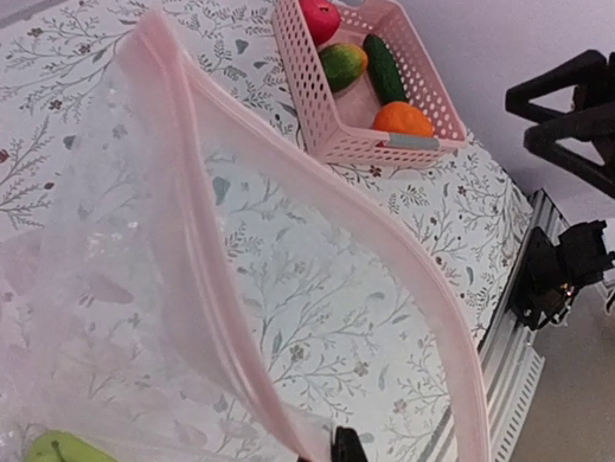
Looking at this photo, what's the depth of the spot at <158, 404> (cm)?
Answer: Approx. 29.7cm
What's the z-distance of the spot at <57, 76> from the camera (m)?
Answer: Approx. 0.371m
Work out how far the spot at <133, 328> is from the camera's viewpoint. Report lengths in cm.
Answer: Approx. 31.3cm
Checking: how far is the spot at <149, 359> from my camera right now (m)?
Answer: Approx. 0.309m
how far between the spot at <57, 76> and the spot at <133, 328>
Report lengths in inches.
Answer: Approx. 11.5in
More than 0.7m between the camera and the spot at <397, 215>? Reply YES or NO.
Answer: NO
